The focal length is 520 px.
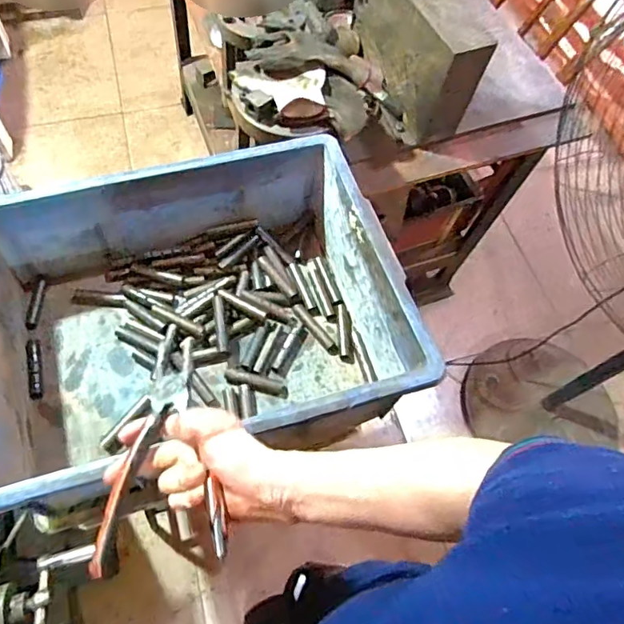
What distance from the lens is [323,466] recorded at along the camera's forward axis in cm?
41.1

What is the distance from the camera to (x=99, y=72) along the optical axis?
1974 mm

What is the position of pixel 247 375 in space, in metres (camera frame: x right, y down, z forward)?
(-0.086, 0.081, 0.678)

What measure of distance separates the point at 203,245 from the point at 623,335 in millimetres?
1228

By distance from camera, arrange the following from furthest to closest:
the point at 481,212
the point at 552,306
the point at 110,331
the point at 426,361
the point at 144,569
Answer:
the point at 552,306 → the point at 481,212 → the point at 144,569 → the point at 110,331 → the point at 426,361

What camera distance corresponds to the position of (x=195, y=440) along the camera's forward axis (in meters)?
0.40

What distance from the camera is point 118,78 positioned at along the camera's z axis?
1.98m

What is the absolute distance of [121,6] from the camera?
2190 mm

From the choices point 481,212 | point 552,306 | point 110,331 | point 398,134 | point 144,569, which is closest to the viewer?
point 110,331

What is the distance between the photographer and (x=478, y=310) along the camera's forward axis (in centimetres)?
168.3

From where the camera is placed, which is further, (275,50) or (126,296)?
(275,50)

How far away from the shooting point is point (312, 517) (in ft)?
1.32

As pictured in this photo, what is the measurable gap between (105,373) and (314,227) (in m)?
0.37

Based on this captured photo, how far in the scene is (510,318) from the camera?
1655mm

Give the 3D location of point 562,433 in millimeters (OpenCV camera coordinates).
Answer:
(669, 321, 1490)

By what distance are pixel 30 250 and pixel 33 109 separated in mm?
1554

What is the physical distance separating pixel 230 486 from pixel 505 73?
102.7 centimetres

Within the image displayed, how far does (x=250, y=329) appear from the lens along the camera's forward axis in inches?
28.07

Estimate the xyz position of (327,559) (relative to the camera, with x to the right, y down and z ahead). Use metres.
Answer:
(0.031, 0.586, 1.294)

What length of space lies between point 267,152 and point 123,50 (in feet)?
5.95

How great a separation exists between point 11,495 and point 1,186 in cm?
126.8

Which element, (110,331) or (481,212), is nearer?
(110,331)

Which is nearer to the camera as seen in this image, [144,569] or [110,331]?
[110,331]
